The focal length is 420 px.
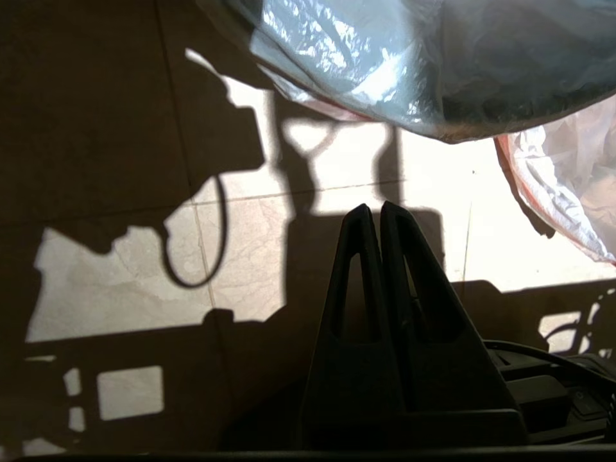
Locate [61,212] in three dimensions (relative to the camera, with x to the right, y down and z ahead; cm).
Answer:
(-23.2, -1.8, 41.5)

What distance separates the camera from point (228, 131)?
0.408 m

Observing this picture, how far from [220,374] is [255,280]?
0.136 m

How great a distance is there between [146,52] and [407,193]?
0.939 ft

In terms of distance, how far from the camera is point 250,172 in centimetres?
42.6

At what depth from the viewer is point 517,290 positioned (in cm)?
53.1

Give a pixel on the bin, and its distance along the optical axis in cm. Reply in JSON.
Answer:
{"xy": [506, 84], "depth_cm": 13.3}

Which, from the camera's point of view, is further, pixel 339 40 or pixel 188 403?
pixel 188 403

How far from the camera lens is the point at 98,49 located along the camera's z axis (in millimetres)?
366

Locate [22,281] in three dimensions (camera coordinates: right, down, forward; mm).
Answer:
(-281, 50, 436)

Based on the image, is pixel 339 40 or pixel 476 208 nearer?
pixel 339 40

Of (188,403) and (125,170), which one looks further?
(188,403)

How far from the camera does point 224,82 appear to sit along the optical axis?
15.37 inches

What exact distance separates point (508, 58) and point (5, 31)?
0.389 metres

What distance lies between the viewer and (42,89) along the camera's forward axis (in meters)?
0.373

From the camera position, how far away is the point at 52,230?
42.1cm

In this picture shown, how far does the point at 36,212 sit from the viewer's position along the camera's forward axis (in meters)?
0.412
